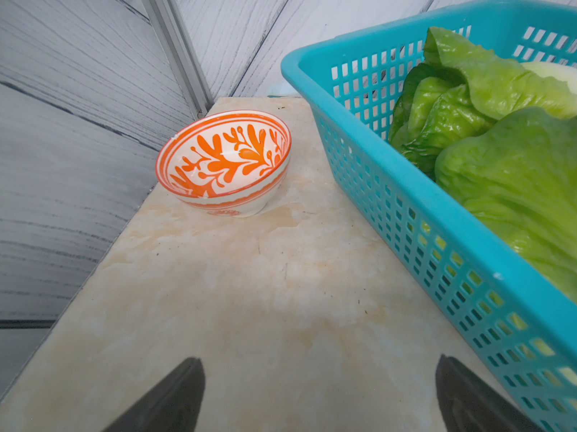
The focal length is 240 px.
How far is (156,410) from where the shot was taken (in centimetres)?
6.9

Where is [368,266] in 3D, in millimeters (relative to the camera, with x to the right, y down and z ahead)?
(64, 38, 184)

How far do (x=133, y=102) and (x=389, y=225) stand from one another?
0.34 meters

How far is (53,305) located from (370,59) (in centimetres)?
36.2

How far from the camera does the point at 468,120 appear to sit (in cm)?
14.9

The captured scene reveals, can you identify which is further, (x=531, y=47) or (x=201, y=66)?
(x=201, y=66)

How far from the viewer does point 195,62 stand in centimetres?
39.9

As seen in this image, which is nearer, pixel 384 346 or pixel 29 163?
pixel 384 346

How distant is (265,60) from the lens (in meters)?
0.38

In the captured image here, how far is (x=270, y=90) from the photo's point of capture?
40.5 cm

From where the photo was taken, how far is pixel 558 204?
99 millimetres

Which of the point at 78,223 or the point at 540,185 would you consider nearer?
the point at 540,185

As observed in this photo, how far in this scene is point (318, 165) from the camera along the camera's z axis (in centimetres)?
26.9

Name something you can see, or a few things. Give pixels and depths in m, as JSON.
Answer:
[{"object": "teal basket", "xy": [408, 179], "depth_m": 0.099}, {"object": "orange-patterned bowl", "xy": [225, 161], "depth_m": 0.260}]

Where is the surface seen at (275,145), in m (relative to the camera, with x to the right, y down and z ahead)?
(-0.011, -0.063, 0.240)

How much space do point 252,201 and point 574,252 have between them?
0.635ft

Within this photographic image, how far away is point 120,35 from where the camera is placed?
313 mm

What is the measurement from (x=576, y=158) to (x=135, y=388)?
0.27 metres
